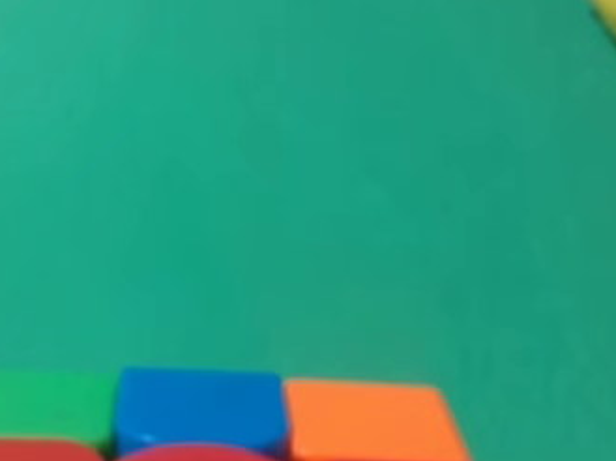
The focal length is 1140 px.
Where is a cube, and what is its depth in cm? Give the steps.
Location: (165, 405)
Edge pixels: (117, 411), (287, 415)
Size in the image = √((287 - 117)² + (415 - 411)²) = 170 px
Real size ≈ 1.7 cm
Depth = focal length × real size / size in the image = 1140 × 1.7 / 170 = 11.4 cm
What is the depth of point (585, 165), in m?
0.367
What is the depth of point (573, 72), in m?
0.376
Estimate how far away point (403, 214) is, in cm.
38.7
